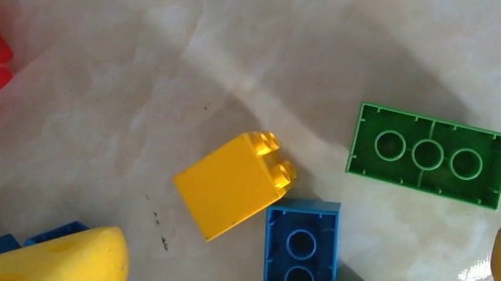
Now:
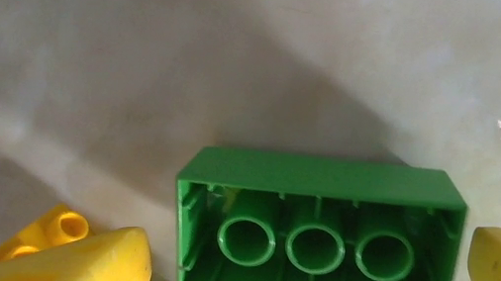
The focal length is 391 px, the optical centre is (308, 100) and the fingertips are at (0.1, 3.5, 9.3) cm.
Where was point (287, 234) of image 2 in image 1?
[413, 145]
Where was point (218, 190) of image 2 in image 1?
[381, 112]
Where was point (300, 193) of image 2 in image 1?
[425, 118]
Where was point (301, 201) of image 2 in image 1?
[423, 126]
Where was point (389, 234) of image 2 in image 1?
[469, 150]
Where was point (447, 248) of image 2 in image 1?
out of view
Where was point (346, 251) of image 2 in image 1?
[444, 158]
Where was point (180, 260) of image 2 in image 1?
[352, 151]
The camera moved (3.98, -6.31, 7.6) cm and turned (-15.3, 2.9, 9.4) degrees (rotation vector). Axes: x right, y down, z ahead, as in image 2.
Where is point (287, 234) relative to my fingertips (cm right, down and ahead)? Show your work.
Same point in image 1: (413, 145)
Lens distortion: small
Corrected for the turn = (413, 145) rotated by (15.3, -2.9, -9.4) degrees = (390, 24)
Shift in y = 24 - 234 = -210 px
Pixels from centre = 24 - 100 = -76 px
Depth = (focal length * move down - pixels from centre * move ahead) / shift = (391 * (-6.31) - (-76) * 7.6) / (-210) = (-2467.21 - (-577.6)) / (-210) = -1889.61 / (-210) = 9.0 cm
Right of the camera = (x - centre x) * depth / focal length = (287 - 308) * 9.0 / 391 = -0.5 cm
Down from the camera = (y - centre y) * depth / focal length = (234 - 100) * 9.0 / 391 = 3.1 cm
Offset = (right, down, depth) - fingertips = (-0.5, 3.1, 9.0) - (0.1, 3.5, 9.3) = (-0.6, -0.4, -0.3) cm
Is that point where the fingertips would close? yes
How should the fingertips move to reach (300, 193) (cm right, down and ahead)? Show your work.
Same point in image 1: (425, 118)
Lens distortion: small
Corrected for the turn = (425, 118) rotated by (15.3, -2.9, -9.4) degrees = (400, -5)
Shift in y = -5 - 193 = -198 px
Pixels from centre = -5 - 100 = -105 px
Depth = (focal length * move down - pixels from centre * move ahead) / shift = (391 * (-6.31) - (-105) * 7.6) / (-198) = (-2467.21 - (-798)) / (-198) = -1669.21 / (-198) = 8.4 cm
Right of the camera = (x - centre x) * depth / focal length = (300 - 308) * 8.4 / 391 = -0.2 cm
Down from the camera = (y - centre y) * depth / focal length = (193 - 100) * 8.4 / 391 = 2.0 cm
Offset = (right, down, depth) - fingertips = (-0.2, 2.0, 8.4) - (0.1, 3.5, 9.3) = (-0.3, -1.5, -0.9) cm
Is that point where the fingertips would close? maybe
